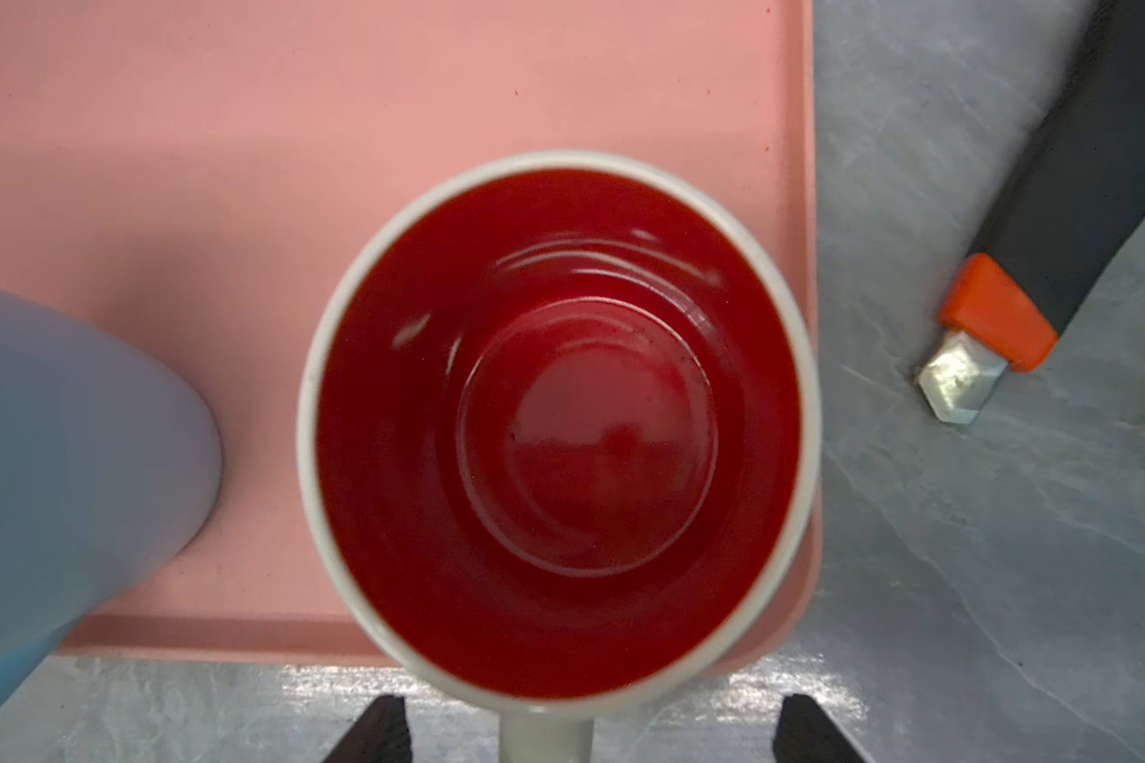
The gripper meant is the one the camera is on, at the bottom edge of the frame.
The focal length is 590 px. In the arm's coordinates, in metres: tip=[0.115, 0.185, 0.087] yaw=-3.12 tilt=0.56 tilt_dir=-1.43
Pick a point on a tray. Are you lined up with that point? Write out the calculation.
Tray: pixel (123, 96)
Going straight down, the gripper lands at: (595, 725)
Error right in the picture ≈ -0.158 m
Error up in the picture ≈ 0.147 m
Picture right, in the arm's axes = (cos(yaw), sin(yaw)) = (cos(-3.12), sin(-3.12)) = (-1.000, -0.022)
Picture up, in the arm's axes = (-sin(yaw), cos(yaw)) = (0.022, -1.000)
Move = error right × picture right + error up × picture up = -0.158 × (-1.000, -0.022) + 0.147 × (0.022, -1.000) = (0.161, -0.144) m
Goal = tip + move = (0.115, 0.185) + (0.161, -0.144) = (0.276, 0.041) m
Distance to move = √(0.161² + (-0.144)²) = 0.216 m
Lined up (within 0.02 m)? 0.216 ≥ 0.02, so no
